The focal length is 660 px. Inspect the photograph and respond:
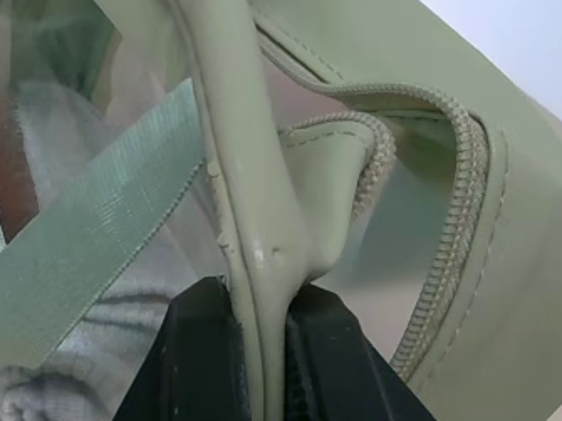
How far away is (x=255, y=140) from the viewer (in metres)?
0.09

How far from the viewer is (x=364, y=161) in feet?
0.33

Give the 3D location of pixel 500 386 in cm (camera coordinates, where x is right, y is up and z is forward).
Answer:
(3.5, -2.9, 11.2)

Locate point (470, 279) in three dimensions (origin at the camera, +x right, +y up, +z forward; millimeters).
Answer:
(26, -10, 98)

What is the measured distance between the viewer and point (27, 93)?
193mm

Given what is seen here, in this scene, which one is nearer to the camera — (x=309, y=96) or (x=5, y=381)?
(x=309, y=96)

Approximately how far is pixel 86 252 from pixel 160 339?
3.9 cm

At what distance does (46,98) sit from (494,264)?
0.14 metres

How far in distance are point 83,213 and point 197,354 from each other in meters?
0.04

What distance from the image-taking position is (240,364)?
2.73 inches

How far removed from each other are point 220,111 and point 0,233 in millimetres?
91

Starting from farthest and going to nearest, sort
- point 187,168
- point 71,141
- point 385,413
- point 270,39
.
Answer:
point 71,141 → point 270,39 → point 187,168 → point 385,413

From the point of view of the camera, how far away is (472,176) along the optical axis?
0.326 ft

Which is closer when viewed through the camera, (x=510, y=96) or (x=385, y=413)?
(x=385, y=413)

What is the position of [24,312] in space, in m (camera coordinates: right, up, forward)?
(-0.044, -0.017, 0.108)

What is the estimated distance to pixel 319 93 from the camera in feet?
0.39

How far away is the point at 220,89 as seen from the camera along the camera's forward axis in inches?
3.67

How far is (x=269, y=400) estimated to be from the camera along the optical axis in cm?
7.4

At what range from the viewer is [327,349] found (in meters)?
0.07

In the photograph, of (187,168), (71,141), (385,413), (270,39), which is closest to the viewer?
(385,413)

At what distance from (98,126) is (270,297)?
0.14 m
